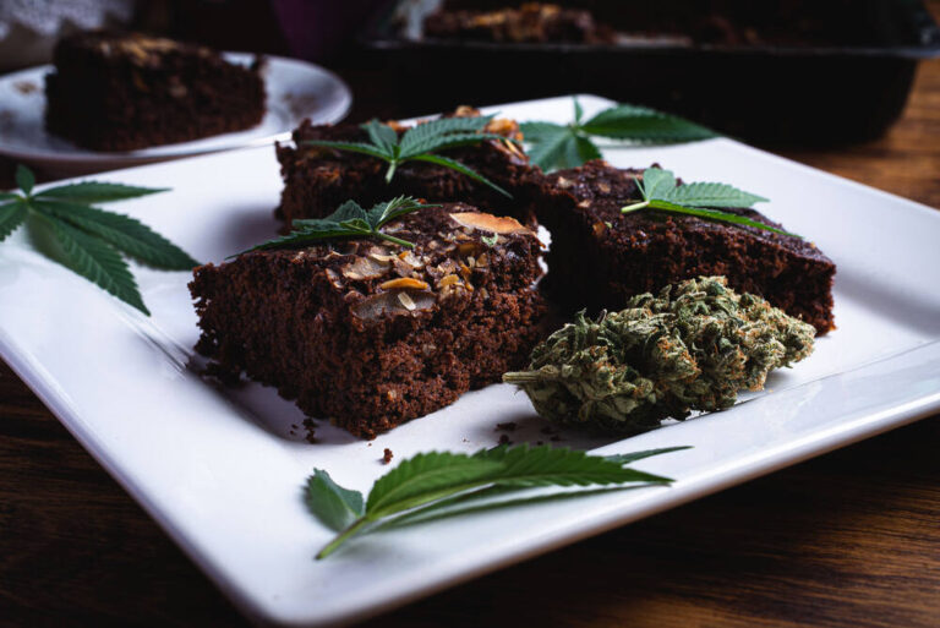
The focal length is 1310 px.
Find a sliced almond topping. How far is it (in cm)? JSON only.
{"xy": [490, 223], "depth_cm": 29.4}
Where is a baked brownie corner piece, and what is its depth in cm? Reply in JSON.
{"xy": [378, 316], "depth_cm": 26.4}
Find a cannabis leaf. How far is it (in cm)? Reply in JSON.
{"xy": [460, 481], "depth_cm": 21.7}
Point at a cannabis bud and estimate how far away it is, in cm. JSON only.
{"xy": [662, 358], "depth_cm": 25.3}
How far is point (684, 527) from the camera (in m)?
0.245
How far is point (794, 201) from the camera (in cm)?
34.4
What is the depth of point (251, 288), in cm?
28.3
